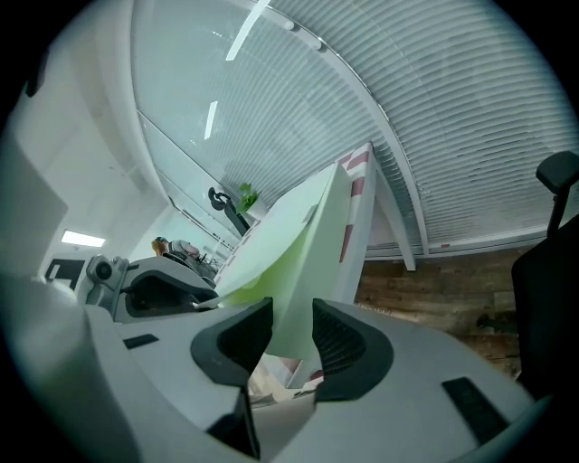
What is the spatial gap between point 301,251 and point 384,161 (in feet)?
1.64

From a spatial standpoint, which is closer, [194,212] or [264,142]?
[264,142]

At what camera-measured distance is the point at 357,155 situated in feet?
1.18

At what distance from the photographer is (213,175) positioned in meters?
1.01

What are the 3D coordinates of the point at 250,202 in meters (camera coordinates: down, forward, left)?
(-0.148, 0.682, 0.209)

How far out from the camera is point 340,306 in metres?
0.09

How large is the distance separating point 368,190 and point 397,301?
2.438 feet

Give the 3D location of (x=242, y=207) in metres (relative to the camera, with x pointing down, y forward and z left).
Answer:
(-0.125, 0.702, 0.261)

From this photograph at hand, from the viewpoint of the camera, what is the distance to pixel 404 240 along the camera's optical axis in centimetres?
51.6

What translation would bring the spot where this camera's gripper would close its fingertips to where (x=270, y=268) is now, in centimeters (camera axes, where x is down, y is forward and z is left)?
(-1.0, 4.8, 1.6)

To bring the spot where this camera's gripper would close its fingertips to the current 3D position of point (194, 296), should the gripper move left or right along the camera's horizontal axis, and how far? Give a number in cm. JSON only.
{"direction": "left", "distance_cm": 7.7}

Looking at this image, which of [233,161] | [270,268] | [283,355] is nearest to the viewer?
[283,355]

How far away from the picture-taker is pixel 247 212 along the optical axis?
72.3 cm

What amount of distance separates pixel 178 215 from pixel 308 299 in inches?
170.56

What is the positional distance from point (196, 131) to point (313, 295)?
3.550ft

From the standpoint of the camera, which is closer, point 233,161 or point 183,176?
point 233,161

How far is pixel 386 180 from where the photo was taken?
0.42 m

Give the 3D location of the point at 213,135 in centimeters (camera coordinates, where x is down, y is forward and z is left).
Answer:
(-56.8, 65.0, 46.1)

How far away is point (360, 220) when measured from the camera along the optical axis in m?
0.21

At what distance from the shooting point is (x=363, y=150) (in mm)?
350

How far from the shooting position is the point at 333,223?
179mm

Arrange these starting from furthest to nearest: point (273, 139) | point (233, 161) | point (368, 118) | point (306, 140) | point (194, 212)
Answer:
point (194, 212)
point (233, 161)
point (273, 139)
point (306, 140)
point (368, 118)

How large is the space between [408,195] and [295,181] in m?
0.53

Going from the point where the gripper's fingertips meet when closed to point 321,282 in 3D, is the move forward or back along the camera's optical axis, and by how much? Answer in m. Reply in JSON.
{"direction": "forward", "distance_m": 0.036}

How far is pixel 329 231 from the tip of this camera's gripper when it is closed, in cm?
9.9

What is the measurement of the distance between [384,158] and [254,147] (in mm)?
591

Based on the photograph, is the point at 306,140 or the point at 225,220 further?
the point at 225,220
